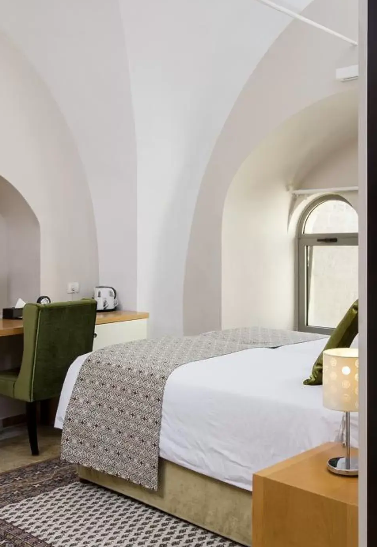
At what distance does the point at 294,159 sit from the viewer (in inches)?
223

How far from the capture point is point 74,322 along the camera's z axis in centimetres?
439

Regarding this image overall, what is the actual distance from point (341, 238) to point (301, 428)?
3.43 metres

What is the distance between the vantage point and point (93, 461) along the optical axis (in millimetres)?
3607

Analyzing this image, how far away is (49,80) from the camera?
5059mm

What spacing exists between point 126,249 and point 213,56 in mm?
1642

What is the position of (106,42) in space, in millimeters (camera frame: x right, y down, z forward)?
(-583, -1649, 4762)

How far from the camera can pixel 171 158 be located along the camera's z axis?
17.9 feet

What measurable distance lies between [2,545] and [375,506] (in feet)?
6.43

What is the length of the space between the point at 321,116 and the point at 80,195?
6.57 feet

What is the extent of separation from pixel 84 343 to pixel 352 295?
245cm

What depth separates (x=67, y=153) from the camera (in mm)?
5335

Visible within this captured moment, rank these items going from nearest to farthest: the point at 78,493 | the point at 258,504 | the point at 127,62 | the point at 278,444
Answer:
the point at 258,504, the point at 278,444, the point at 78,493, the point at 127,62

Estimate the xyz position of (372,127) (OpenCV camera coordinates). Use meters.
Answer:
(0.48, -0.38, 1.72)

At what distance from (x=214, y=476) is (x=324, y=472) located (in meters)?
0.99

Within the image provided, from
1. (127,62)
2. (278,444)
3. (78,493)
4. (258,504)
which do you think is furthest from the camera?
(127,62)

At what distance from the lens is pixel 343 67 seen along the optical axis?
467cm

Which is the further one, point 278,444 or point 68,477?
point 68,477

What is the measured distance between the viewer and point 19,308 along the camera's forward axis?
16.3 ft

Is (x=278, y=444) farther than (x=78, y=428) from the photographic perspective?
No

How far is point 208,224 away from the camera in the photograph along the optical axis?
555 cm

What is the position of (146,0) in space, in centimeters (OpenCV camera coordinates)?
(-28, -188, 458)

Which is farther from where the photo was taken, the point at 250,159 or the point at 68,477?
the point at 250,159
